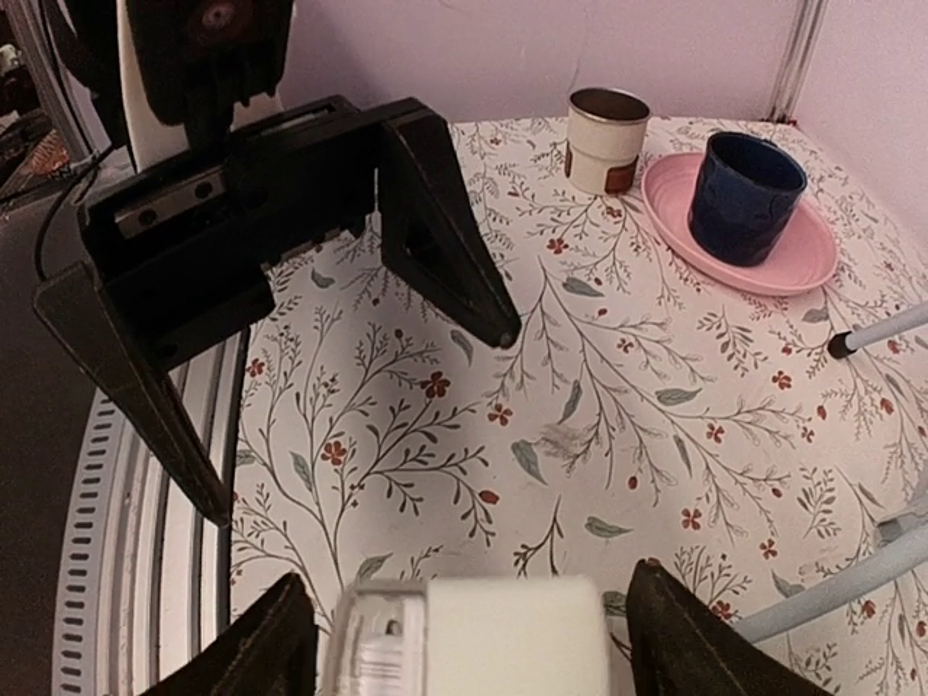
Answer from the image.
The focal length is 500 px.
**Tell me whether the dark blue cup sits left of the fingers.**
No.

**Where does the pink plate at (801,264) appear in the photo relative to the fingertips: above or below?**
In the photo, the pink plate at (801,264) is above the fingertips.

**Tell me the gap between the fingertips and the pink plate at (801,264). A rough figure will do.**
About 17 in straight-line.

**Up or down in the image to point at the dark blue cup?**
Nudge it up.

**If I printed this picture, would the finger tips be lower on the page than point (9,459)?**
Yes.

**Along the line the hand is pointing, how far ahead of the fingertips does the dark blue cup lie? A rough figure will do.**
10 in ahead.

